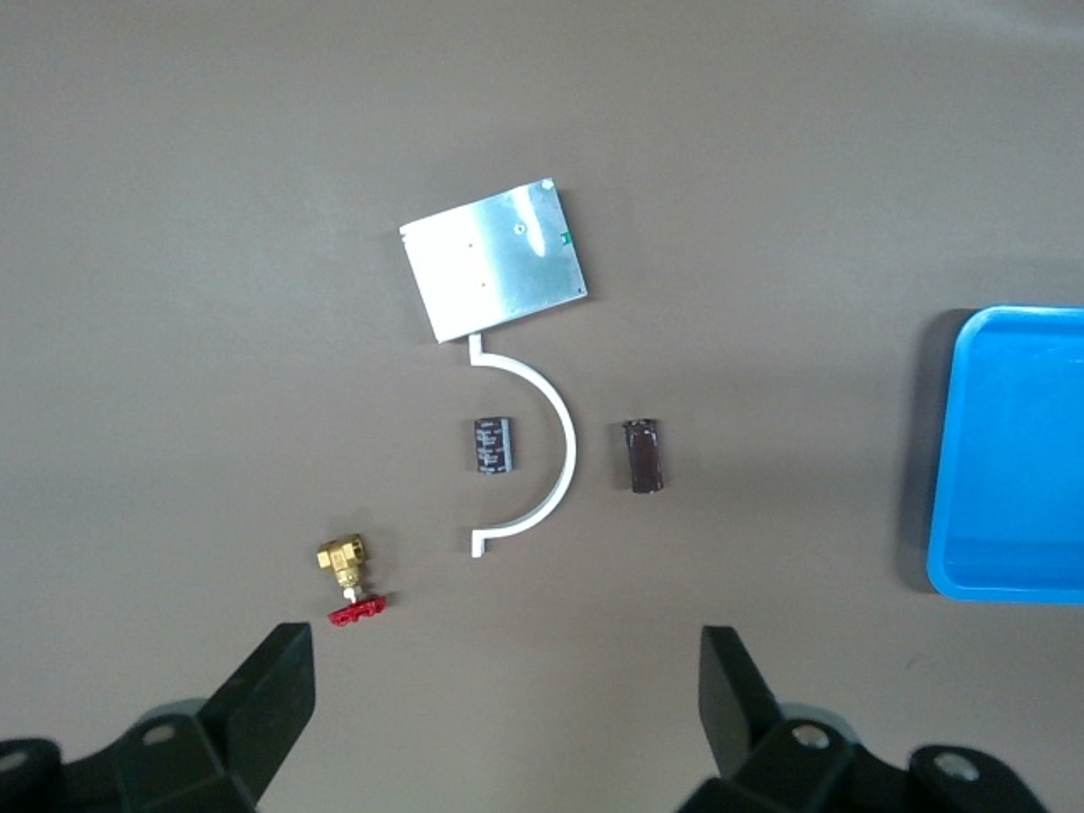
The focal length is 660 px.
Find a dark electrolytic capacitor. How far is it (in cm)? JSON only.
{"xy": [641, 432], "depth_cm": 56.2}
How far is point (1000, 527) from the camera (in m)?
0.60
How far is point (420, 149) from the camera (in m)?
0.56
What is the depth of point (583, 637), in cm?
62.2
